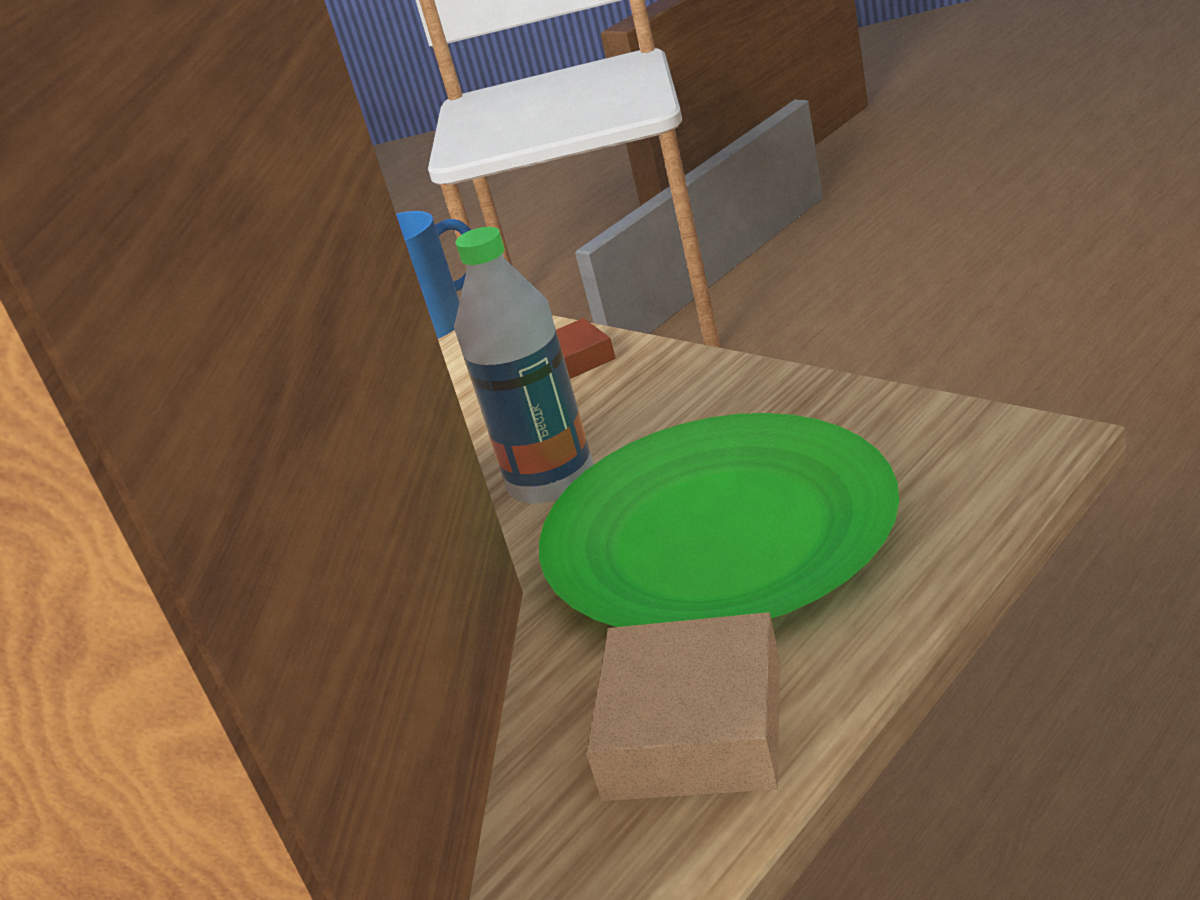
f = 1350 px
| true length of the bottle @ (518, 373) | 199 mm |
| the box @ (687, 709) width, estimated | 97 mm |
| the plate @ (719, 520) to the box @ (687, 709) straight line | 213 mm |
